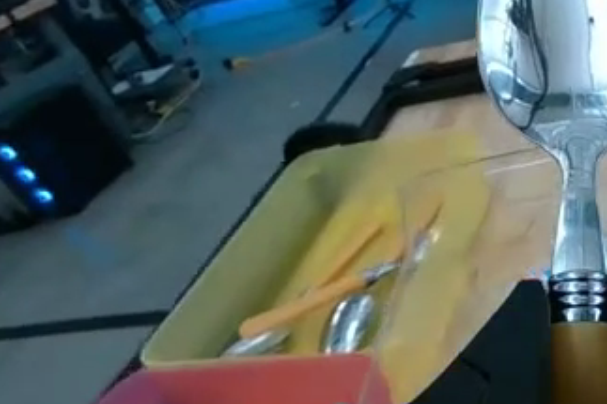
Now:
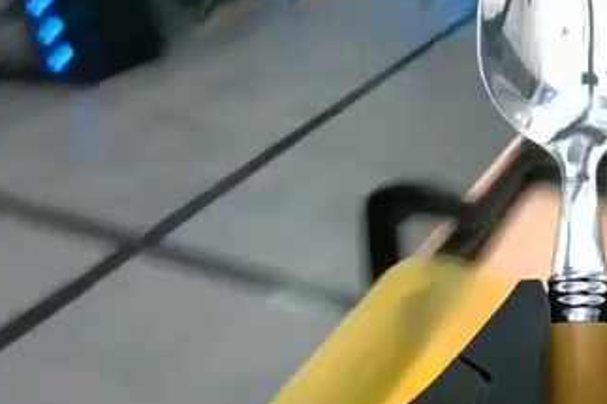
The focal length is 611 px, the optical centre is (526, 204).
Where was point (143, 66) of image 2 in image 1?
[119, 178]
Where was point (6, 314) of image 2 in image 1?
out of view
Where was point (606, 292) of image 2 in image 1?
on the gripper
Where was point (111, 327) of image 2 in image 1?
hidden
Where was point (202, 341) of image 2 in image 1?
hidden
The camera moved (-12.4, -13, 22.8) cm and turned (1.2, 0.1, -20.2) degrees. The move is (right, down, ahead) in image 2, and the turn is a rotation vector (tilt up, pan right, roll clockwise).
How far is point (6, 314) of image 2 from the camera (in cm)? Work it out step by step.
Same point in image 1: out of view, so can't triangulate
Estimated depth ~ 144.6 cm
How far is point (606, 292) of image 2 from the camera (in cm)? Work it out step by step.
Same point in image 1: it moves with the camera, so can't triangulate
Estimated depth ~ 10.0 cm
